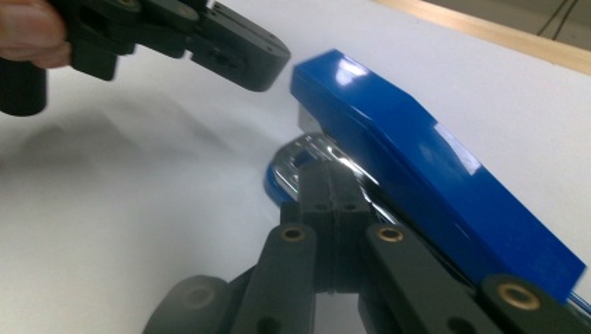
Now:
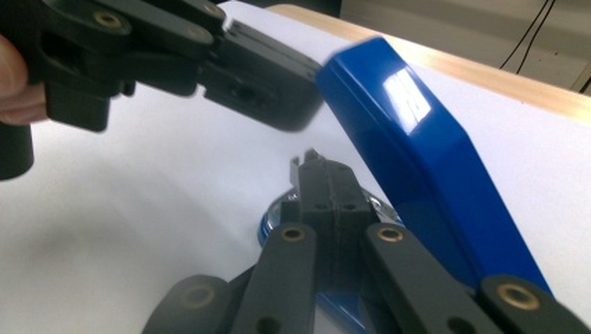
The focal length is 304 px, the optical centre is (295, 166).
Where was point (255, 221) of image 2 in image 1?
[262, 168]
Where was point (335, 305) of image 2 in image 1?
hidden
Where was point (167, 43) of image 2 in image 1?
moved
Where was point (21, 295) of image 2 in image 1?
[30, 228]
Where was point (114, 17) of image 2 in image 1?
moved
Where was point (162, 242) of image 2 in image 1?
[167, 186]
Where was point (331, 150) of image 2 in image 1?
hidden
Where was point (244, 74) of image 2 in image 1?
moved
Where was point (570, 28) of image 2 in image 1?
out of view
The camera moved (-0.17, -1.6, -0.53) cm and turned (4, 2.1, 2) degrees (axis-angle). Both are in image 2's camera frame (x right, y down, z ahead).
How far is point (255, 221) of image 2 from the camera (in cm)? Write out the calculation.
In image 1: (262, 168)
Lens distortion: small
Without the rotation = (262, 168) rotated by (-4, -2.1, -2) degrees = (251, 191)
Shift in y = 191 − 221 = -30 px
Pixels from centre = 191 − 166 = 25 px
Depth = (focal length × move down − pixels from centre × move ahead) ÷ shift = (304 × (-1.6) − 25 × (-0.53)) ÷ (-30) = (-486.4 − (-13.25)) ÷ (-30) = -473.15 ÷ (-30) = 15.8 cm
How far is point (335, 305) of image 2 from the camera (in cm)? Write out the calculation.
In image 1: hidden, so can't triangulate
Depth ≈ 12.0 cm
